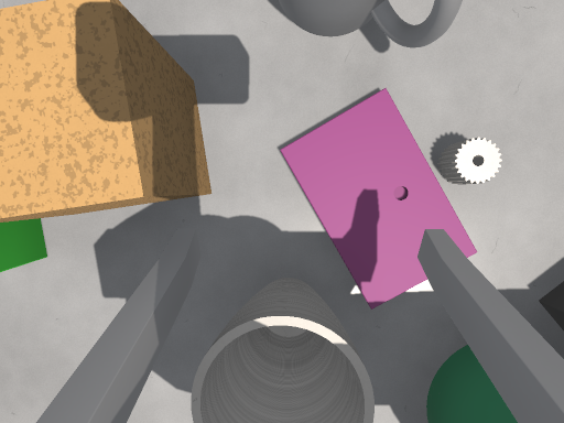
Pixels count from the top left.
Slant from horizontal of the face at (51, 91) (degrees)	0
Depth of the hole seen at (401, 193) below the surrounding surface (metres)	0.004
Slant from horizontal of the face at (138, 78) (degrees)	90
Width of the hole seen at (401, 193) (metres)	0.008
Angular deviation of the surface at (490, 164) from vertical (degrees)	90
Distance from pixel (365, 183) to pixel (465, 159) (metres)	0.053
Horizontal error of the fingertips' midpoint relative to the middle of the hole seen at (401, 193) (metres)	0.058
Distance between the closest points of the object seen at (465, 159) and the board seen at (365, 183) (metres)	0.006
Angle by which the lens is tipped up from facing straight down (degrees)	4
